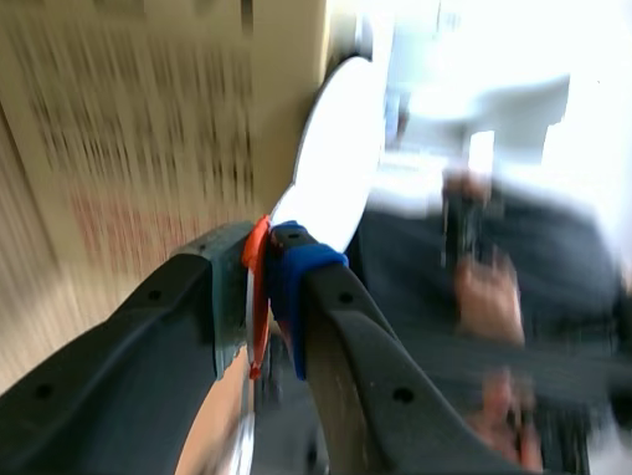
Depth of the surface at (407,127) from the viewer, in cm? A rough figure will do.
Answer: 272 centimetres.
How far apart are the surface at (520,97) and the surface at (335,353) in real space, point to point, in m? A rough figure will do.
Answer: 2.83 metres.
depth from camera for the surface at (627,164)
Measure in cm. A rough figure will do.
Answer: 250 centimetres.
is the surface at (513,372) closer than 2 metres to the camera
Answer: Yes.
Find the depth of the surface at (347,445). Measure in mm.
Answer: 70 millimetres.
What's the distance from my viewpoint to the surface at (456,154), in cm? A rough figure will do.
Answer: 277 centimetres.
